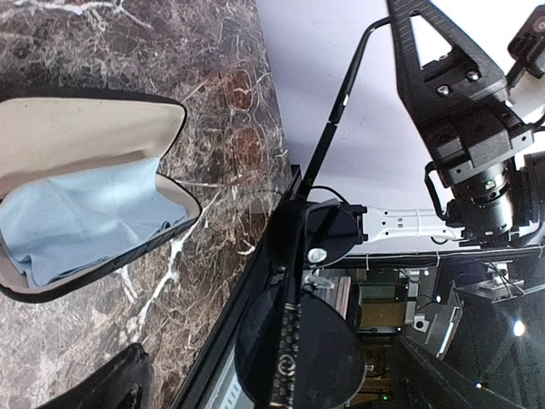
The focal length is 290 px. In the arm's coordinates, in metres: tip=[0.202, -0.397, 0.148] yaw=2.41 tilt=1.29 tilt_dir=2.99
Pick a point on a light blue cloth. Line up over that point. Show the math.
Light blue cloth: pixel (65, 223)
Spot straight below the gripper: (272, 360)
Error right in the picture ≈ -0.011 m
Error up in the picture ≈ 0.051 m
Picture right, in the arm's axes = (cos(yaw), sin(yaw)) = (cos(2.41), sin(2.41)) = (-0.744, 0.668)
Picture up, in the arm's axes = (-sin(yaw), cos(yaw)) = (-0.668, -0.744)
Move = error right * picture right + error up * picture up = -0.011 * (-0.744, 0.668) + 0.051 * (-0.668, -0.744) = (-0.026, -0.045) m
New position = tip + move = (0.202, -0.397) + (-0.026, -0.045) = (0.176, -0.442) m
Length of the move = sqrt((-0.026)^2 + (-0.045)^2) = 0.052 m
Lined up already (within 0.02 m)? 0.052 >= 0.02, so no
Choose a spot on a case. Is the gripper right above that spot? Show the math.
Case: pixel (63, 131)
Spot straight below the gripper: (272, 360)
Error right in the picture ≈ -0.017 m
Error up in the picture ≈ 0.100 m
Picture right, in the arm's axes = (cos(yaw), sin(yaw)) = (cos(2.41), sin(2.41)) = (-0.744, 0.668)
Picture up, in the arm's axes = (-sin(yaw), cos(yaw)) = (-0.668, -0.744)
Move = error right * picture right + error up * picture up = -0.017 * (-0.744, 0.668) + 0.100 * (-0.668, -0.744) = (-0.054, -0.086) m
New position = tip + move = (0.202, -0.397) + (-0.054, -0.086) = (0.148, -0.483) m
Length of the move = sqrt((-0.054)^2 + (-0.086)^2) = 0.102 m
Lined up (within 0.02 m)? 0.102 >= 0.02, so no
